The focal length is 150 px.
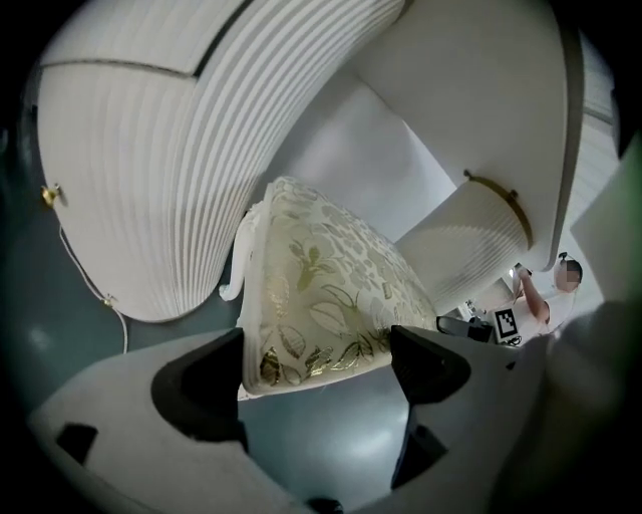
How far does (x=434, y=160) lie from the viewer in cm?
43.0

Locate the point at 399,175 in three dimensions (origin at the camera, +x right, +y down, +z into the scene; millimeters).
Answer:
(290, -303, 487)

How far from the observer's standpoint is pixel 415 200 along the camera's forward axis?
0.550 m

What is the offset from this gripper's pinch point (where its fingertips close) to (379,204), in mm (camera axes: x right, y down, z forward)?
(225, -264, 461)

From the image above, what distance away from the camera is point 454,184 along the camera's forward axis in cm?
47.6

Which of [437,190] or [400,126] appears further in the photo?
[437,190]

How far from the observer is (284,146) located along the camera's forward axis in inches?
16.22

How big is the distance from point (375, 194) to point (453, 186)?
357 mm

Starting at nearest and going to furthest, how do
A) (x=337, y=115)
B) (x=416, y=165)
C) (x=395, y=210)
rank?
(x=337, y=115), (x=416, y=165), (x=395, y=210)

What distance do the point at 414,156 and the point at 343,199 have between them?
310mm

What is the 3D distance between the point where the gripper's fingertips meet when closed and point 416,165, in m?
0.623

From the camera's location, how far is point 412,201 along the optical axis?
21.85 inches

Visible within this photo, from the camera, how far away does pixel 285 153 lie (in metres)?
0.426

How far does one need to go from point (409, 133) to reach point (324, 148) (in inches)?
11.61

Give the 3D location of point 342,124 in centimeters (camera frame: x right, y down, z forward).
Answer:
(6.2, -39.5, 36.8)

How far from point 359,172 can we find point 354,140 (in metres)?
0.109

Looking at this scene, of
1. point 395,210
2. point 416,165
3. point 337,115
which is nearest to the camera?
point 337,115

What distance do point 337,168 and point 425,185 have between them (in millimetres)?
365

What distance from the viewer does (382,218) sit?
0.618 metres

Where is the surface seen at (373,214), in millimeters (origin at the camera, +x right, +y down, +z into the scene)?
(217, -176, 601)

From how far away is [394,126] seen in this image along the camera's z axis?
36.9 cm

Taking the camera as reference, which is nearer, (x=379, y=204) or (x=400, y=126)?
(x=400, y=126)

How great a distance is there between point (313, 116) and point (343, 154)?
0.147m

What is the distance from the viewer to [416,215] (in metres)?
0.596
